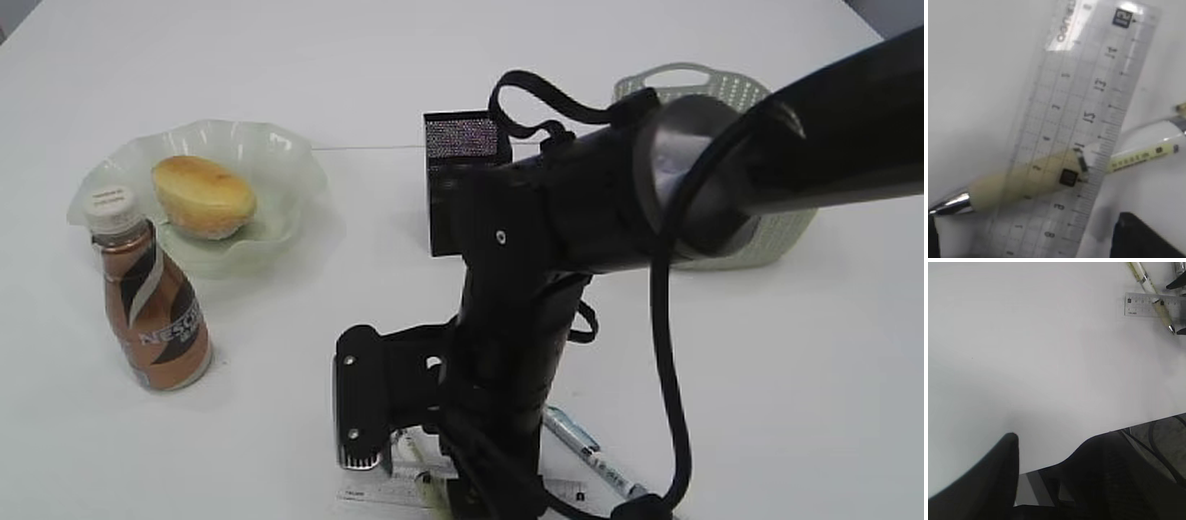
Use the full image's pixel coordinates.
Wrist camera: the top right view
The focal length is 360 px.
Query: For alignment with the cream-grip pen located at 1082,169, is a left correction of the hand required? True or false?
Result: false
Query: Side offset from my fingertips to the ruler located at 1073,155?
Result: right 1.6 cm
